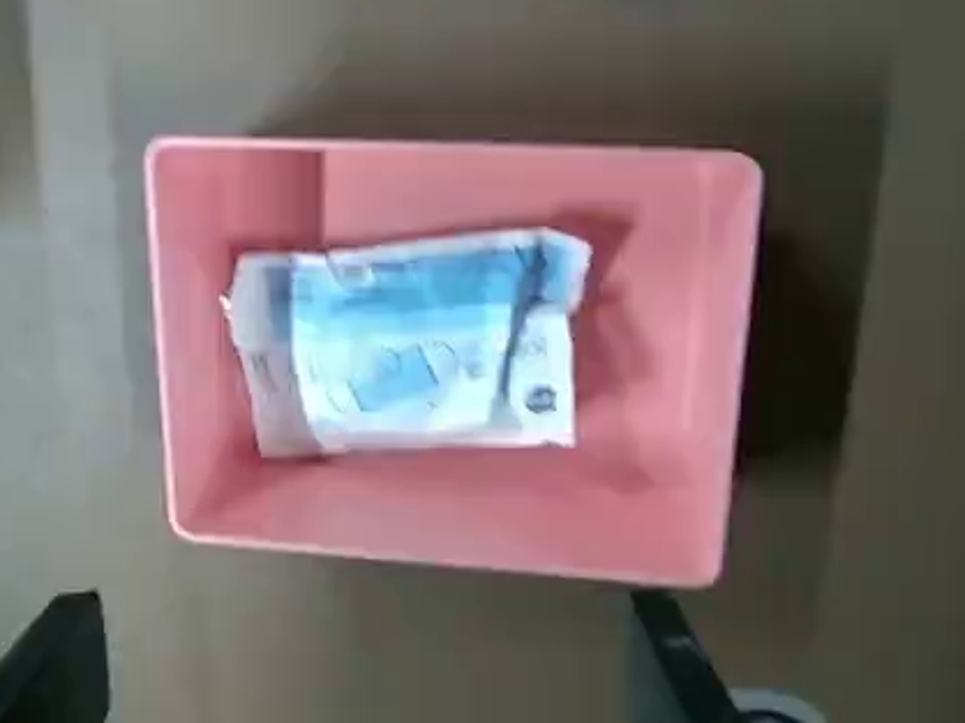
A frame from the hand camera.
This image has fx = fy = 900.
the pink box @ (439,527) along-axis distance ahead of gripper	376 mm
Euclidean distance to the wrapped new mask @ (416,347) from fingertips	410 mm
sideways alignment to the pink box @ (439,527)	19 mm right
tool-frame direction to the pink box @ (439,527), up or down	down
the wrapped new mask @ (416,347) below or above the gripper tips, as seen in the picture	above
